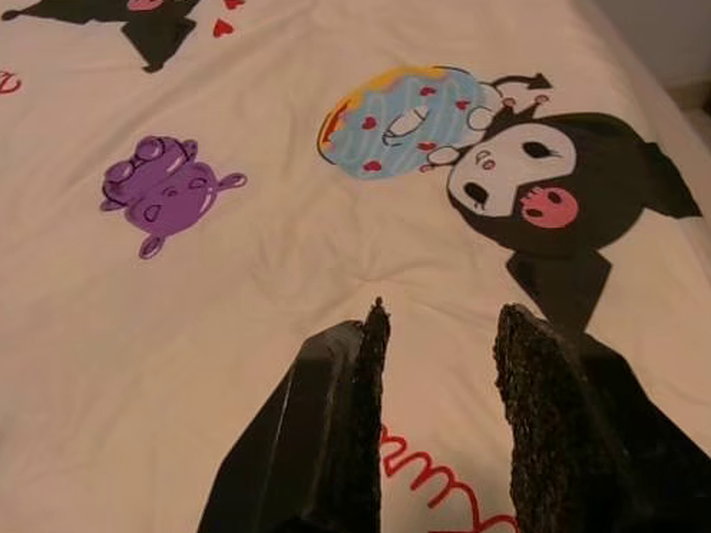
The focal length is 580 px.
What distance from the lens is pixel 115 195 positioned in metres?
0.456

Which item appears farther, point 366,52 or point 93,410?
point 366,52

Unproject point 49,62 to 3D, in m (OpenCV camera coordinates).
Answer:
(-0.281, -0.188, 0.551)

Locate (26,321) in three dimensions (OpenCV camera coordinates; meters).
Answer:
(-0.220, 0.037, 0.397)

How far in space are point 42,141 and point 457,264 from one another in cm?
35.5

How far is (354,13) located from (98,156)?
0.885ft

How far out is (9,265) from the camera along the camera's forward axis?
426 mm

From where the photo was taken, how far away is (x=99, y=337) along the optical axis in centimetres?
38.3

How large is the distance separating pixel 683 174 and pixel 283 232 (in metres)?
0.300

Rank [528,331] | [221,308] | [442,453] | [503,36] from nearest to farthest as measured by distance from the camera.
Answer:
1. [528,331]
2. [442,453]
3. [221,308]
4. [503,36]

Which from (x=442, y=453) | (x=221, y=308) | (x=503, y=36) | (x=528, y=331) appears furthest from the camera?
(x=503, y=36)

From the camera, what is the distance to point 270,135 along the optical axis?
47.9 centimetres

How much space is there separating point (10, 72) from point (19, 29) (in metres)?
0.077

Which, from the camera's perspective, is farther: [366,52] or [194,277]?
[366,52]

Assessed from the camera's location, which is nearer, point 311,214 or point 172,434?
point 172,434

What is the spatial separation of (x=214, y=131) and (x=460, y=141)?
0.201 metres

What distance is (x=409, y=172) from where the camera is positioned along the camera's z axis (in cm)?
43.8

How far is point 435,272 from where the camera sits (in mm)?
383

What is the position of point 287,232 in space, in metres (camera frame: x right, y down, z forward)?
(-0.048, -0.024, 0.418)

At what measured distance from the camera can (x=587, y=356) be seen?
7.7cm

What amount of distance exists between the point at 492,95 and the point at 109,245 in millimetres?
319

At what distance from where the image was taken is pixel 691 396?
307mm

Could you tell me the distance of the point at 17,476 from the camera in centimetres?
32.8
